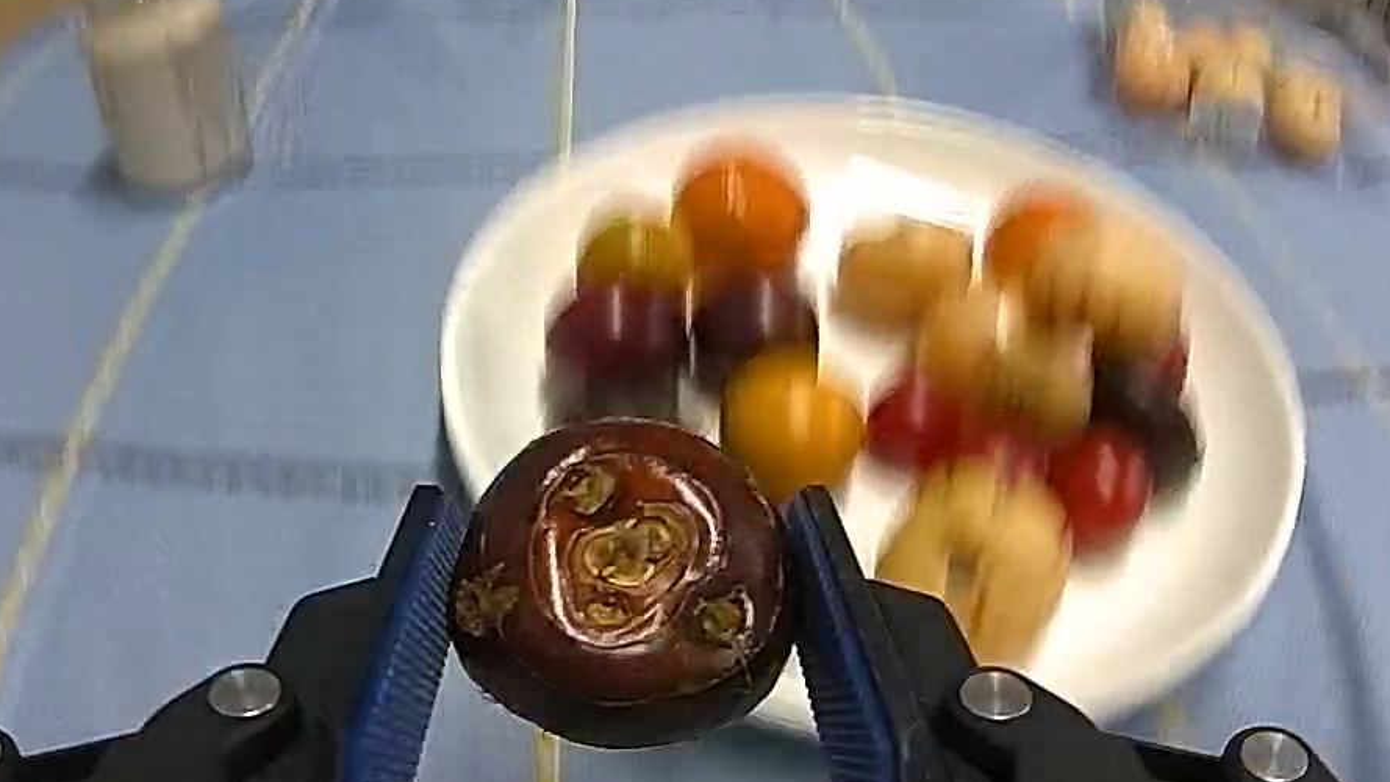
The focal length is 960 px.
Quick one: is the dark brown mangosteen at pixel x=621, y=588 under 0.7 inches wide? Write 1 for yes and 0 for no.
0
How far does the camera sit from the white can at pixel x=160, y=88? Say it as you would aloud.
fourteen inches
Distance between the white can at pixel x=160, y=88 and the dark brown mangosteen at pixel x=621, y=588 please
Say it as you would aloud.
thirteen inches
